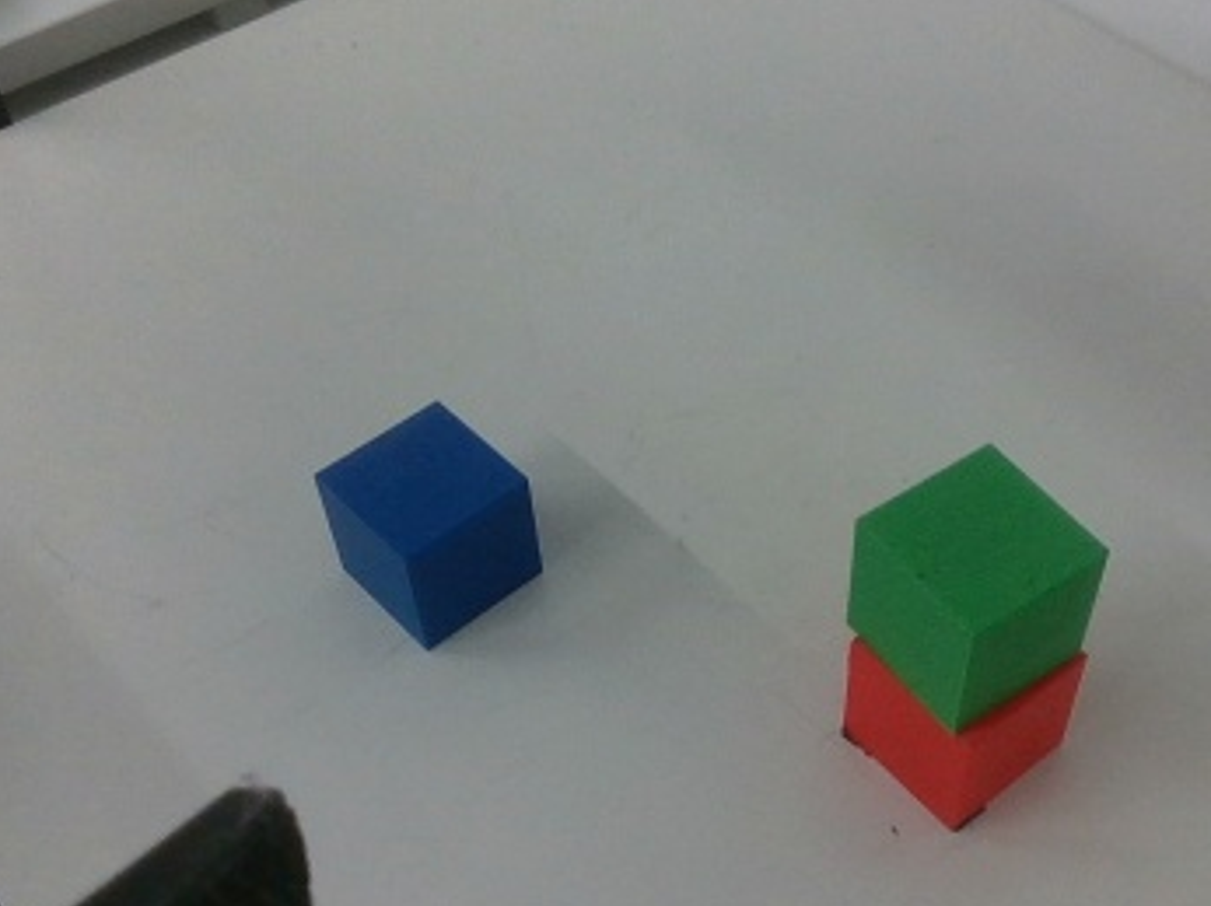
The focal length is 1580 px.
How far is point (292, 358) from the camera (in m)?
0.615
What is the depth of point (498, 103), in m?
0.722
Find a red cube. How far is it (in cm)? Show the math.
Location: (946, 767)
Opposite edges: (844, 730), (1057, 744)
Span in pixels = sqrt((1057 - 844)**2 + (744 - 730)**2) = 213 px
Physical span ~ 6.5 cm
Depth = focal length * physical span / span in pixels = 1580 * 6.5 / 213 = 48.2 cm
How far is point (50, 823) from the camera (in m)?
0.484
